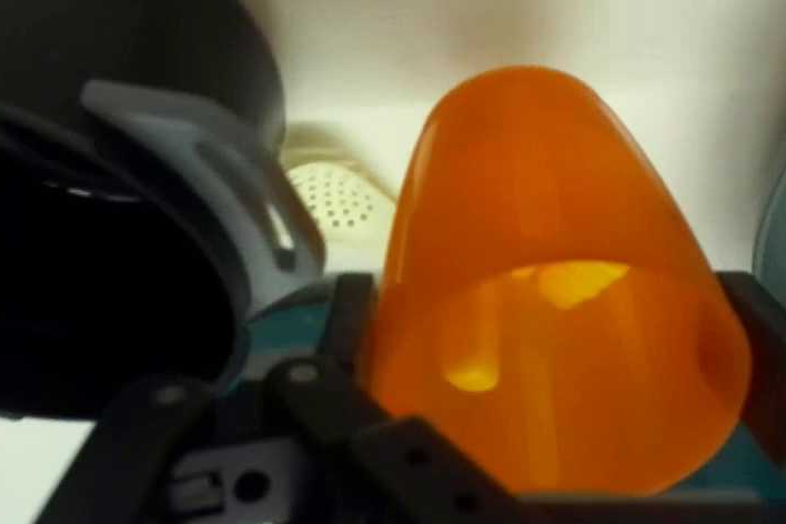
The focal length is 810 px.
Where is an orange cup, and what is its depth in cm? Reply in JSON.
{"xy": [522, 171], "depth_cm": 15.0}
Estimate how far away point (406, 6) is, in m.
0.219
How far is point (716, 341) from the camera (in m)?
0.143
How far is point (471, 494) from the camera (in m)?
0.088
